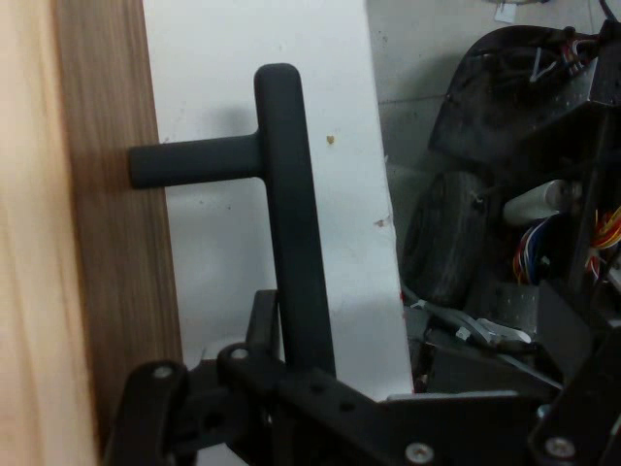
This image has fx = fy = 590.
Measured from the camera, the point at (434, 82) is 94.9 cm away.
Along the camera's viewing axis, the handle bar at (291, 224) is 17.3 cm out.
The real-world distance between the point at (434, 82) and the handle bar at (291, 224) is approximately 83.7 cm.
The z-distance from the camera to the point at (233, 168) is 17.6 cm.
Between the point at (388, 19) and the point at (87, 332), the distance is 93.3 cm.
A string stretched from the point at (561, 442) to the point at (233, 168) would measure 11.6 cm.
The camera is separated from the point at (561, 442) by 9.3 cm.
